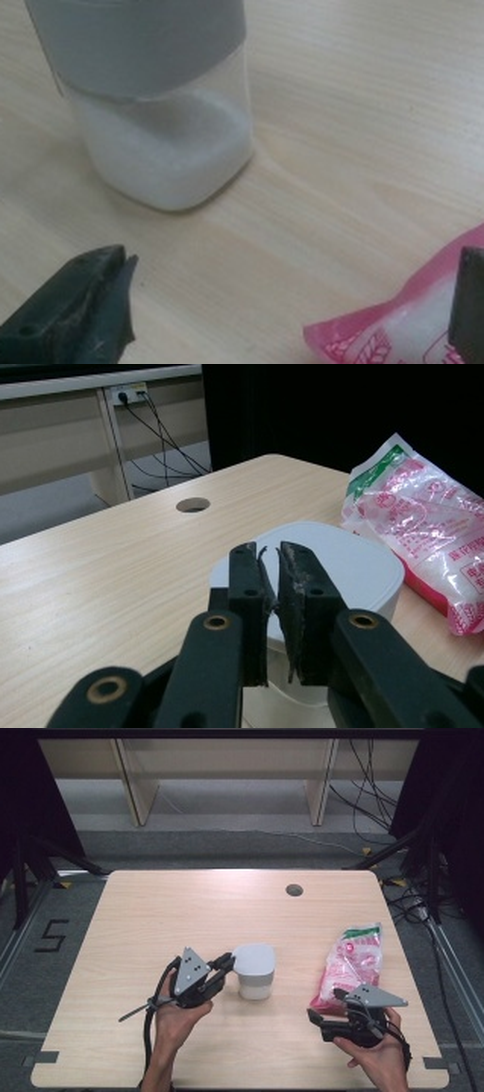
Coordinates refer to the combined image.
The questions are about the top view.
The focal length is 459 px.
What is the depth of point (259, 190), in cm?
23.4
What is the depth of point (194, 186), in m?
0.22
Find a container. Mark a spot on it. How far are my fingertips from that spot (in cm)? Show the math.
Where the fingertips would meet: at (283, 266), depth ≈ 11.2 cm
Container: at (154, 104), depth ≈ 18.1 cm
Forward = object depth - fingertip depth = 18.1 - 11.2 = 6.9 cm
Right of the fingertips ≈ -4.6 cm
Down from the fingertips ≈ -6.0 cm
Straight-line distance = √(forward² + right² + down²) = √(6.9² + (-4.6)² + (-6.0)²) = 10.2 cm
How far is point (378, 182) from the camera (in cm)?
23.2
